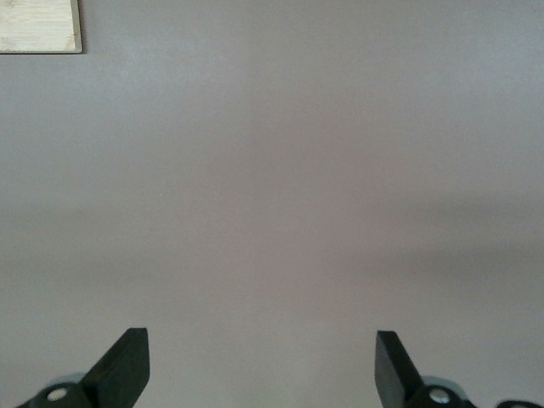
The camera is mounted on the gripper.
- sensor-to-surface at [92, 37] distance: 539 millimetres
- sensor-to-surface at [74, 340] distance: 649 millimetres
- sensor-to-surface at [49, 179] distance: 591 millimetres
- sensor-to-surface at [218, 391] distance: 649 millimetres
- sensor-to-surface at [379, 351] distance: 140 millimetres
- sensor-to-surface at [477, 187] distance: 535 millimetres
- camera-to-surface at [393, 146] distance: 534 millimetres
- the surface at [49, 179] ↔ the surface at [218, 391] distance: 430 millimetres
